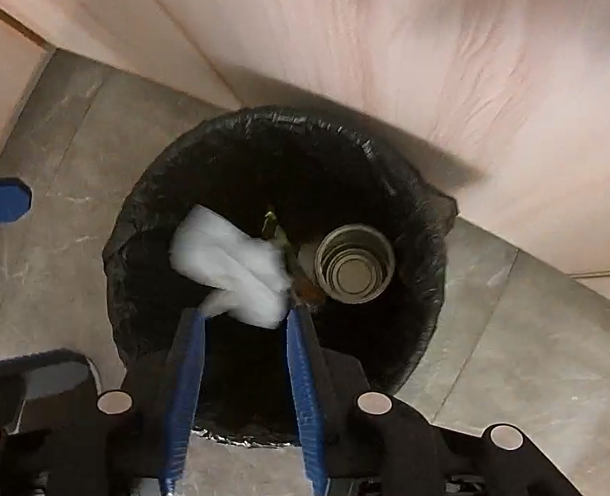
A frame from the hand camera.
What's the depth to the point at (586, 99)? I need it in centimetres. A rough figure will do. Approximately 12 cm.
Between the point at (609, 260) and the point at (463, 340), what's closest to the camera? The point at (609, 260).
Estimate the camera's range to the point at (378, 207). I need it in centimetres. A rough figure will do. Approximately 31 cm.
Distance of the point at (609, 260) relative to the point at (463, 340)? I need it in centimetres. A rough figure will do. Approximately 21 cm.
